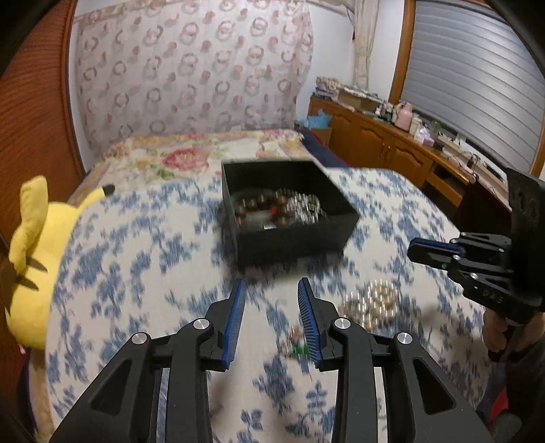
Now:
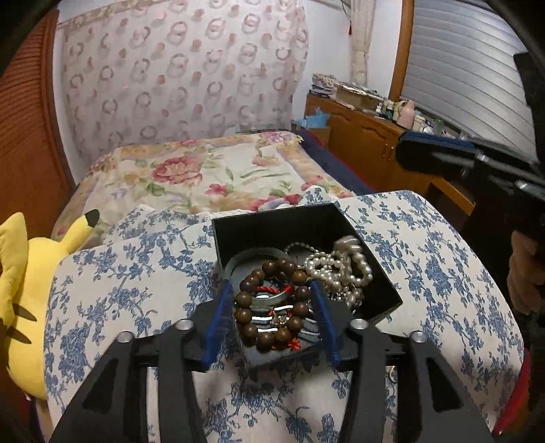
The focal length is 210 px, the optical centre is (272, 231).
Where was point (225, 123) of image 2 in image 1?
[231, 121]
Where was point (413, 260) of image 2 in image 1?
[385, 215]
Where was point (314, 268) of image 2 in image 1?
[296, 200]
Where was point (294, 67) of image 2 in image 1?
[298, 70]
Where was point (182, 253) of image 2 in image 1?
[195, 195]
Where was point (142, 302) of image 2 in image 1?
[161, 224]
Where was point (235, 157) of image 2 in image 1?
[239, 150]
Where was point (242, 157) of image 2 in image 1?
[246, 150]
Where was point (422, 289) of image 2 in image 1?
[392, 235]
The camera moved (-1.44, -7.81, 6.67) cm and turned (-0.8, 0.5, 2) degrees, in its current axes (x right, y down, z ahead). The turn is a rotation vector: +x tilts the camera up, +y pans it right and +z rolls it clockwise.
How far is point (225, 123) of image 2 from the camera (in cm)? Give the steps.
Match in image 1: (231, 121)
Lens distortion: too large to triangulate
Depth ≈ 178.0 cm
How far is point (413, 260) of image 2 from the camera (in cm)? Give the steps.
Match in image 1: (385, 215)
Lens distortion: too large to triangulate
Depth ≈ 24.4 cm
